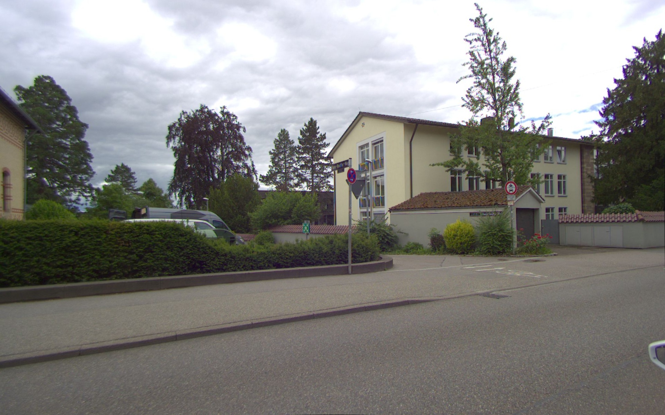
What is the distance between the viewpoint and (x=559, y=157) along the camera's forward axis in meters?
32.9

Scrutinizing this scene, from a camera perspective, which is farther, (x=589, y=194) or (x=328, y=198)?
(x=328, y=198)

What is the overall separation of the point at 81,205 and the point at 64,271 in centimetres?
6265

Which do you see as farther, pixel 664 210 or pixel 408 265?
pixel 664 210

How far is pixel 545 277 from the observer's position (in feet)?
30.4

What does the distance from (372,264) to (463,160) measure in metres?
16.6

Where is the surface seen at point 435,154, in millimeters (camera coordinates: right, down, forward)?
(7697, -4076, 26161)

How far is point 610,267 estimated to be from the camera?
10818mm

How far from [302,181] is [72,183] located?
114 ft

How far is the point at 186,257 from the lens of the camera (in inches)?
304

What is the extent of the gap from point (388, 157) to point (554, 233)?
12051mm

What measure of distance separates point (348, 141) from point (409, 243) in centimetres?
1668

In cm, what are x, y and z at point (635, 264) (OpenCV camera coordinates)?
(1016, 178, 1152)

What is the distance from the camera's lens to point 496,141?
24.0m

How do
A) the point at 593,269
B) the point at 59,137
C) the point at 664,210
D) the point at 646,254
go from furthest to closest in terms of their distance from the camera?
the point at 59,137
the point at 664,210
the point at 646,254
the point at 593,269

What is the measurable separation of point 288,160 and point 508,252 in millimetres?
46789

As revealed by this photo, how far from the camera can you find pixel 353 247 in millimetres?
10006

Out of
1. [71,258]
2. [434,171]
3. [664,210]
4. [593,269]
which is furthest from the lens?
[434,171]

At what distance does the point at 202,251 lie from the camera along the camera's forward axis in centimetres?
813

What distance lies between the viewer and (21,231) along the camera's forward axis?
6278 mm

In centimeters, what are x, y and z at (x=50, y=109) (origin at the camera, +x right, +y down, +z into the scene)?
(-3948, -1340, 4724)

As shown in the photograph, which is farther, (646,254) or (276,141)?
(276,141)

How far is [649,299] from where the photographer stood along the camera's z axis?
6.48 meters
